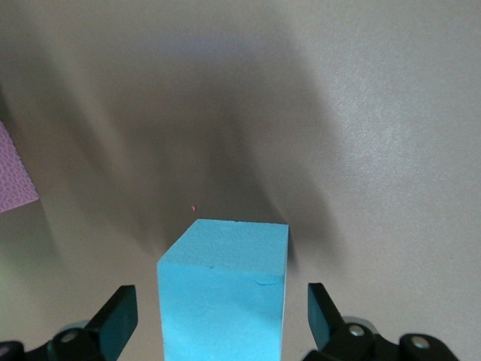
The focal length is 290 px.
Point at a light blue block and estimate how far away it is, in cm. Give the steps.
Location: (221, 274)
Endpoints: (159, 290), (284, 290)
Apparent size = 284 - 159 = 125 px
Actual size ≈ 5.5 cm
Depth = focal length · actual size / apparent size = 290 · 5.5 / 125 = 12.8 cm
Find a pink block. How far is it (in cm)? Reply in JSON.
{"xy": [17, 189], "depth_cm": 19.1}
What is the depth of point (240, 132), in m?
0.168
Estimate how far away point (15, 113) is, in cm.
19.1
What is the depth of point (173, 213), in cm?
18.8
